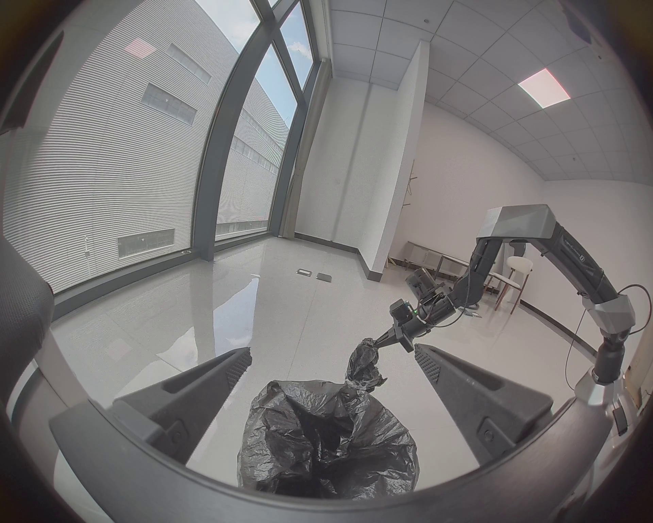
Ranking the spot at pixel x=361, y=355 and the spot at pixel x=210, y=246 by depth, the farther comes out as the spot at pixel x=210, y=246.
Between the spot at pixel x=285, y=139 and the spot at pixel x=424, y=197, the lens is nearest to the spot at pixel x=285, y=139.
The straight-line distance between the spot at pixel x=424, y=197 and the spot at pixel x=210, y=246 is 2.891 m.
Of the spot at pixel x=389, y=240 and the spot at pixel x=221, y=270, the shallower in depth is the spot at pixel x=221, y=270.
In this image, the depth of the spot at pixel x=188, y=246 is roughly 1.068 m.
